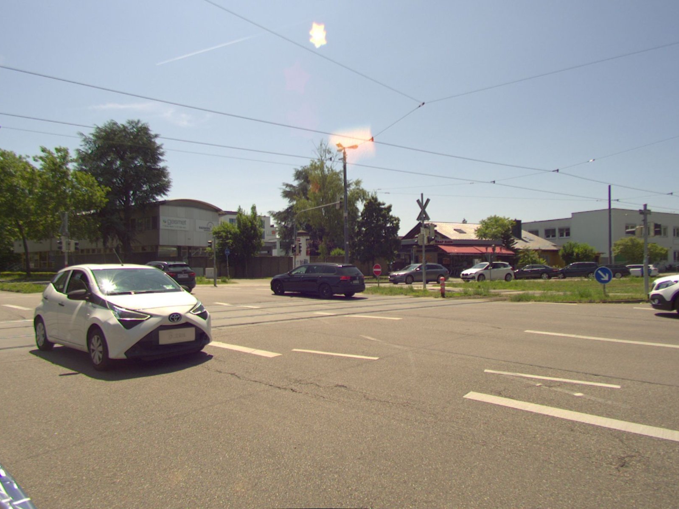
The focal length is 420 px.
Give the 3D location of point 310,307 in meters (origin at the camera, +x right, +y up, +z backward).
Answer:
(-1.03, -1.79, -14.66)

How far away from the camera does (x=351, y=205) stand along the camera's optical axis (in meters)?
43.0

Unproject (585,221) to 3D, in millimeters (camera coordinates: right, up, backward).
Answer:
(37986, 4990, -66907)

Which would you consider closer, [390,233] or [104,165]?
[390,233]

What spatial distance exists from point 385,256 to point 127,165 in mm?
29600

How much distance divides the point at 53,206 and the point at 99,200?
4.12m

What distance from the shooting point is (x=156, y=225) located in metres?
49.9

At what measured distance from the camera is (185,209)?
176ft

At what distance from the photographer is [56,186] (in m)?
38.3

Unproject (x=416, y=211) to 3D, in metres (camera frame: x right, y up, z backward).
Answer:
(4.29, 2.35, -23.93)

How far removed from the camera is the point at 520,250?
51.3m

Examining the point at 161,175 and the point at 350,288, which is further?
the point at 161,175

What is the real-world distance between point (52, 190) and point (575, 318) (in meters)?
43.0

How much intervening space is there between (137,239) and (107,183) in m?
8.76

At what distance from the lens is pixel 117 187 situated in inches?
2010

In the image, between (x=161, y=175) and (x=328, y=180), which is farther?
(x=161, y=175)

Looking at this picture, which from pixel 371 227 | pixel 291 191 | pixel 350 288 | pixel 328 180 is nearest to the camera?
pixel 350 288

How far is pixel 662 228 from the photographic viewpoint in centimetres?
7059

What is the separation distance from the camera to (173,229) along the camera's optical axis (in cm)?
5172

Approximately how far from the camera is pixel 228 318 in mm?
11566

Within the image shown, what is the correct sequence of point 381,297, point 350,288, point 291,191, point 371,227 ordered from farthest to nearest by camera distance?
point 291,191, point 371,227, point 381,297, point 350,288

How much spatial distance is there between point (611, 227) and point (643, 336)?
65.9 metres

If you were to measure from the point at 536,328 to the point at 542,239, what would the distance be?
71961 mm
